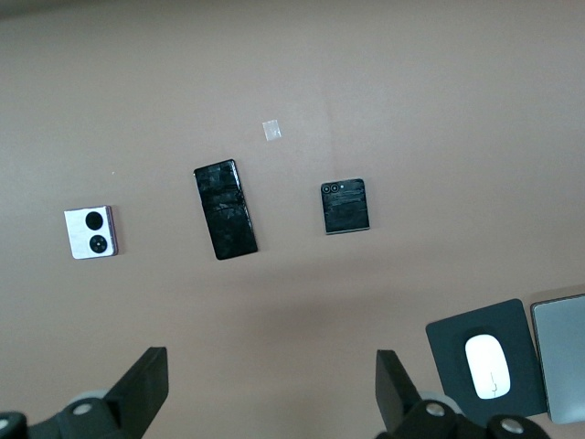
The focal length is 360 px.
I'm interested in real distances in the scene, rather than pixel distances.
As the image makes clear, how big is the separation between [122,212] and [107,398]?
1.786 feet

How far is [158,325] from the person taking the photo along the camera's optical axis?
619 millimetres

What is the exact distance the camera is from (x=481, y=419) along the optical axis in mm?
599

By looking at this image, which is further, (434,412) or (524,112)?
(524,112)

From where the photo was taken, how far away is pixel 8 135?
598 mm

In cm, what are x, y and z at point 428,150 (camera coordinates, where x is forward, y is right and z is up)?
(56.1, 21.1, 11.6)

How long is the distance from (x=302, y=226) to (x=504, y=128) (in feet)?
1.156

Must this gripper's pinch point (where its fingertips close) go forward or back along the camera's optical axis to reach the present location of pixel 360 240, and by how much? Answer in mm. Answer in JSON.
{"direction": "forward", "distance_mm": 418}

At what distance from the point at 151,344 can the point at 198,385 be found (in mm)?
112

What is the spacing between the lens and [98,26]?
56.9 centimetres

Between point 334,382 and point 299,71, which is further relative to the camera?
point 334,382

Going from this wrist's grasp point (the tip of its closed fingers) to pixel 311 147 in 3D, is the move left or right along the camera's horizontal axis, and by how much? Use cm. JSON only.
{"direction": "right", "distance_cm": 3.6}

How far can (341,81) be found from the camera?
1.827 feet

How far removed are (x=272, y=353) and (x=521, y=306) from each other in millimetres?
420

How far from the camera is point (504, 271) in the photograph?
1.881 feet

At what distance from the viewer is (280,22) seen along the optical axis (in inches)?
21.72

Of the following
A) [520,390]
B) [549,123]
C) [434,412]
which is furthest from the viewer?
[520,390]

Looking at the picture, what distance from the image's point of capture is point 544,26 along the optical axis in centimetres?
53.0

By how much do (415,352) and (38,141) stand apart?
0.732 meters

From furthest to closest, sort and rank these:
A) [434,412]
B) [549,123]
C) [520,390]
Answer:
[520,390] > [549,123] > [434,412]

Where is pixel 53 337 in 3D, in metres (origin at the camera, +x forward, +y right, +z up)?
(0.633, -0.437, -0.206)

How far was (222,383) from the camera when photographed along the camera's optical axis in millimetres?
623

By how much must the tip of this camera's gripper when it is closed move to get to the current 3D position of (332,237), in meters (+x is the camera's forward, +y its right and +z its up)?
(0.421, 0.071, 0.039)

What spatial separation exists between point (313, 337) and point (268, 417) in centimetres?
17.1

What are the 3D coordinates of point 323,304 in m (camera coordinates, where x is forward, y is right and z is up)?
(0.597, 0.047, -0.136)

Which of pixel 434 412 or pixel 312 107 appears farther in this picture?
pixel 312 107

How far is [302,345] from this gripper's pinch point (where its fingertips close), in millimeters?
467
